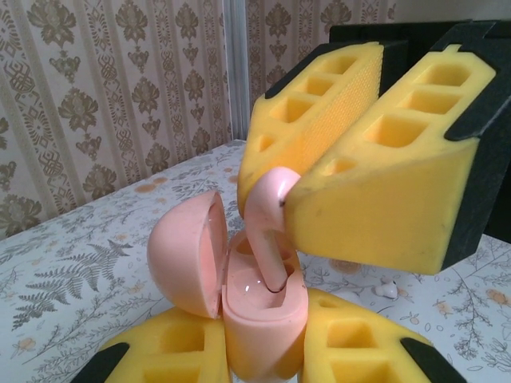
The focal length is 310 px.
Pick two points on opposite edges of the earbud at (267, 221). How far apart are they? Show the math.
Physical size: about 2.6 cm
Edge pixels: (261, 273), (275, 168)
Size in pixels = sqrt((275 - 261)^2 + (273 - 168)^2) = 106 px
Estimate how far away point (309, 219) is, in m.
0.064
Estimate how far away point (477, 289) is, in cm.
34.5
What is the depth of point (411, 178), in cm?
5.9
